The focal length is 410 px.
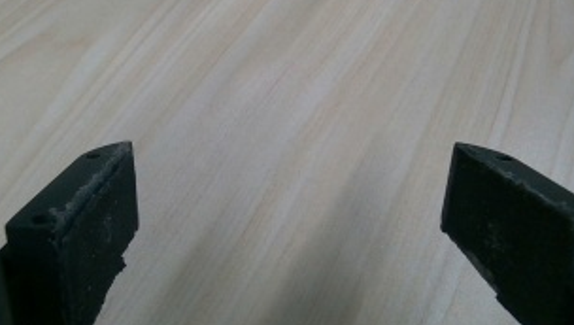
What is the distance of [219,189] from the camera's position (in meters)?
0.138

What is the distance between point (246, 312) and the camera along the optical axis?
12.3 cm

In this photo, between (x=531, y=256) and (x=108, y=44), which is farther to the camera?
(x=108, y=44)

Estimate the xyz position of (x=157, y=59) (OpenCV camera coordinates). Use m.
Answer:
(-0.051, -0.041, 0.156)

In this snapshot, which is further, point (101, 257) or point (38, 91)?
point (38, 91)

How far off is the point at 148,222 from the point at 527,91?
0.505 feet

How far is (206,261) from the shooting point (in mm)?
128

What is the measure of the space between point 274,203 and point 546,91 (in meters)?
0.120

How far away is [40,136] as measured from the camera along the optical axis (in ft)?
0.454

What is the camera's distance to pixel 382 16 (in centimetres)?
18.0

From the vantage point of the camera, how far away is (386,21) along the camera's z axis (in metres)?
0.178

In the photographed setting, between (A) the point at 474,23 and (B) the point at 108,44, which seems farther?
(A) the point at 474,23

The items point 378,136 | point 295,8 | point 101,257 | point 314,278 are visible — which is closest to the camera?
point 101,257

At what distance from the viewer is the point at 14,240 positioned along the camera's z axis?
0.198 ft

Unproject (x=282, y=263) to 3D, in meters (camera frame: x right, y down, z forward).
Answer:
(-0.002, 0.031, 0.131)

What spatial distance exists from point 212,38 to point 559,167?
13.9 cm

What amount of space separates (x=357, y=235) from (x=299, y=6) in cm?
10.2

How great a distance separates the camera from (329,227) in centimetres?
13.7

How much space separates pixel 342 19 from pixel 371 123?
0.052m

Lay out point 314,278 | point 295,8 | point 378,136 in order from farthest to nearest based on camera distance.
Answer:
point 295,8
point 378,136
point 314,278

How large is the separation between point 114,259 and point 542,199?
8.0 centimetres

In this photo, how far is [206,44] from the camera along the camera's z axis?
161 mm

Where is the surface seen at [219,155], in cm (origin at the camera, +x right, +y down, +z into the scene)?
(-2.4, -0.2, 14.3)
